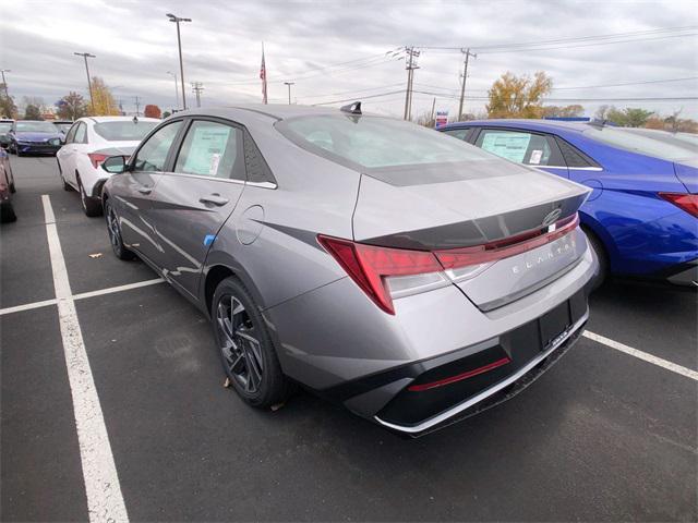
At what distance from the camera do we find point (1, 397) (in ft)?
7.66

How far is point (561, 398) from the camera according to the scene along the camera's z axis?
8.00 feet

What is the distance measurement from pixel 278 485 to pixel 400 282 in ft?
3.65

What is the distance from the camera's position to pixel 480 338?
152cm

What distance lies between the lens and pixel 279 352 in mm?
1876

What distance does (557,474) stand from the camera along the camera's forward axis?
191 cm

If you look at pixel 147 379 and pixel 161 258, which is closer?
pixel 147 379

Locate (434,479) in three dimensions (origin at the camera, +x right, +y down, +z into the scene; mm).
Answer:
(395, 1009, 1877)

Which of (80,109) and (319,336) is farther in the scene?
(80,109)

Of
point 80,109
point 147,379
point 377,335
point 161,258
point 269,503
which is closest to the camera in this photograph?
point 377,335

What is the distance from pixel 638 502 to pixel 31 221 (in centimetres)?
772

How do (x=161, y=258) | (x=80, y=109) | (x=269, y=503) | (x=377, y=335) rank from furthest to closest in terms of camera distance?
(x=80, y=109) > (x=161, y=258) > (x=269, y=503) > (x=377, y=335)

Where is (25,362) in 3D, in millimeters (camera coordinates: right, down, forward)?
(-2117, 661, 2664)

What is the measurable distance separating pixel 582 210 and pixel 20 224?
23.9 feet

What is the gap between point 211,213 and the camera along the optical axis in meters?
2.34

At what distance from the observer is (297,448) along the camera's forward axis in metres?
2.04

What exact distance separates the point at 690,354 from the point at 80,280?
5297mm

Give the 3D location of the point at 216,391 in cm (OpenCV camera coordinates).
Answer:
(-80, 79, 246)

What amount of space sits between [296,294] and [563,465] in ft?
5.05

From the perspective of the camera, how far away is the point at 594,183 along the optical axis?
3.44m

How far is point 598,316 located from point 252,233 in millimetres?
3035

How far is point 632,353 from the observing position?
115 inches

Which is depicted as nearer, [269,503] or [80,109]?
[269,503]
